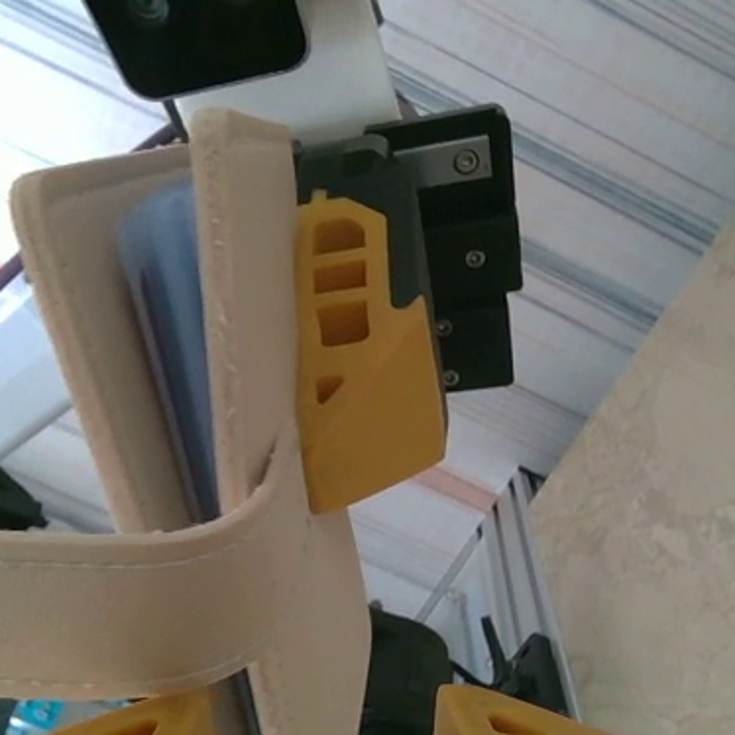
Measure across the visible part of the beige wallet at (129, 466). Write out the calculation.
Actual span ≈ 8.2 cm
Endpoints: (33, 695), (274, 125)
Apparent span = √((274 − 33)² + (695 − 125)²) = 619 px
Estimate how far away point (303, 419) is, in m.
0.131
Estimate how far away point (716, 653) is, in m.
0.381
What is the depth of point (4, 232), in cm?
68.1
